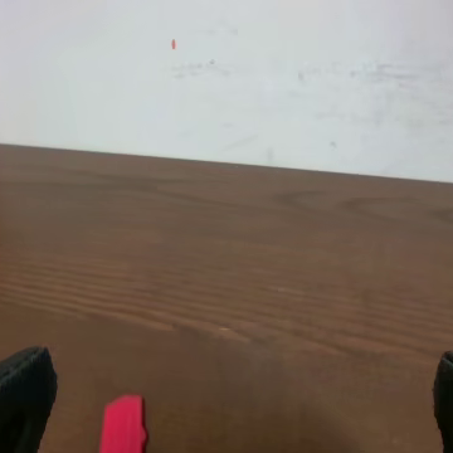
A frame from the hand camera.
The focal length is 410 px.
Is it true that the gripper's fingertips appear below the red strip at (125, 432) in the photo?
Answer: no
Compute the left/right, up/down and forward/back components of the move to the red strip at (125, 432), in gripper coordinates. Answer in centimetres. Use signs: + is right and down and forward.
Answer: [-7.0, 14.9, 9.7]
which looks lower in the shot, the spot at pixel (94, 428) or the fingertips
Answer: the spot at pixel (94, 428)
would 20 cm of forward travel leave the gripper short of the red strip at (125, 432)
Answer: no
